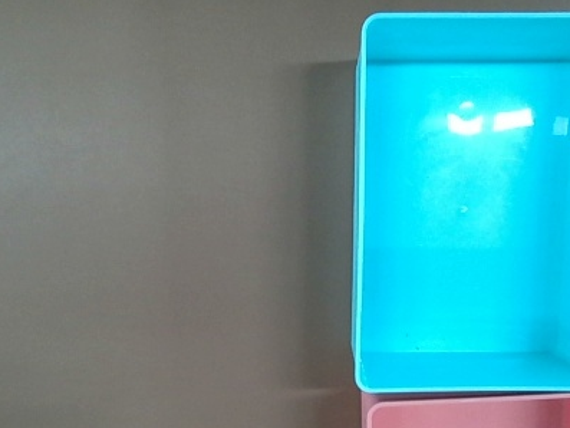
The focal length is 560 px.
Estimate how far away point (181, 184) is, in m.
0.57
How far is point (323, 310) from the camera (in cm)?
58.8
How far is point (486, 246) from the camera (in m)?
0.58
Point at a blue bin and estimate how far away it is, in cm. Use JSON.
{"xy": [500, 121], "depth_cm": 55.9}
